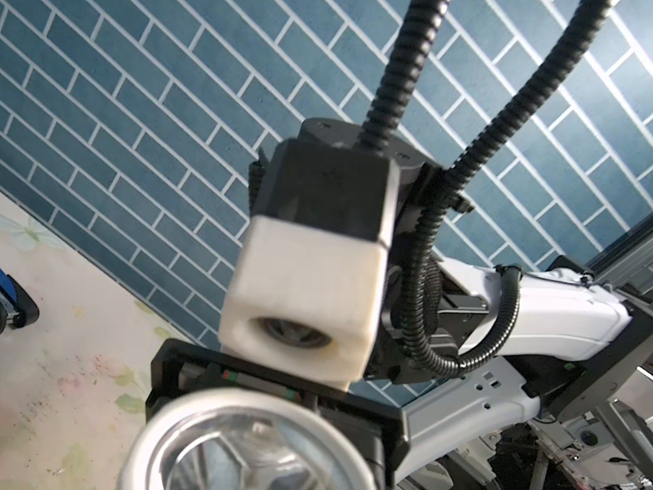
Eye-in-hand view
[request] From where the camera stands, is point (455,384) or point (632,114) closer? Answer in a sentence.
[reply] From the camera's viewpoint, the closer of point (455,384) and point (632,114) is point (455,384).
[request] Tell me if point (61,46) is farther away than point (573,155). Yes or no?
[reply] No.
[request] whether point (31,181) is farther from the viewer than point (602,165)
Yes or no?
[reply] No.
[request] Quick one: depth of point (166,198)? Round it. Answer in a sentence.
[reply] Along the camera's viewing axis, point (166,198) is 60 cm out.
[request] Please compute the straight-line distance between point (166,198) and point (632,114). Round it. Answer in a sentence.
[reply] Point (632,114) lies at a distance from point (166,198) of about 68 cm.
